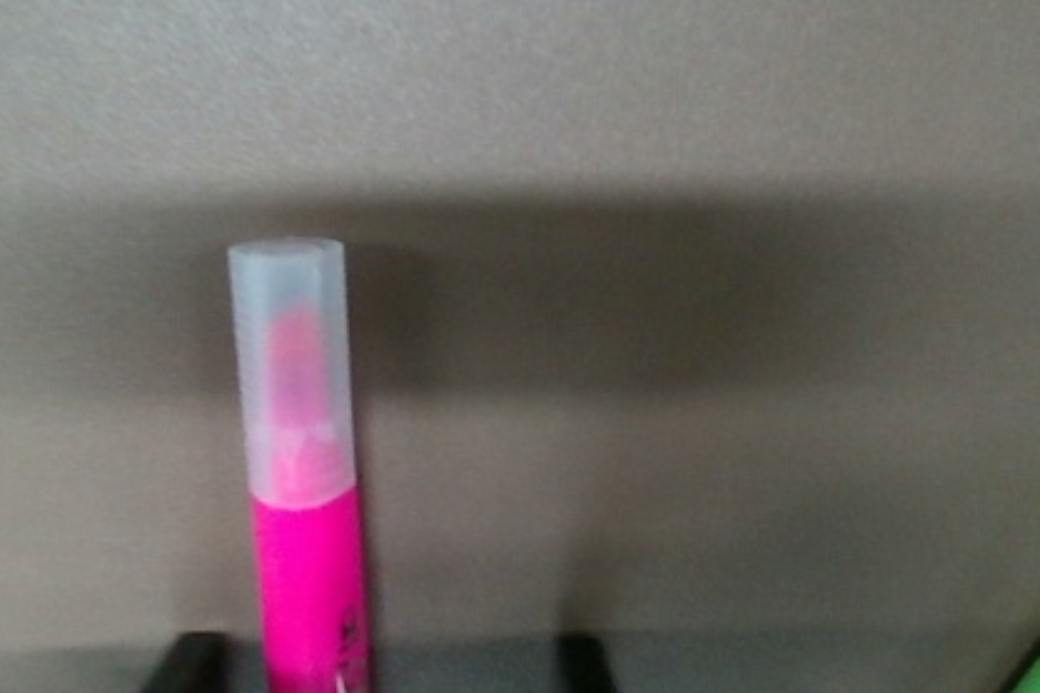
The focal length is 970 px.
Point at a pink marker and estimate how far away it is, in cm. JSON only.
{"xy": [288, 287], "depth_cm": 12.9}
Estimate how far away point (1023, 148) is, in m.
0.135
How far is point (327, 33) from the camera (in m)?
0.129
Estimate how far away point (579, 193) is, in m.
0.135
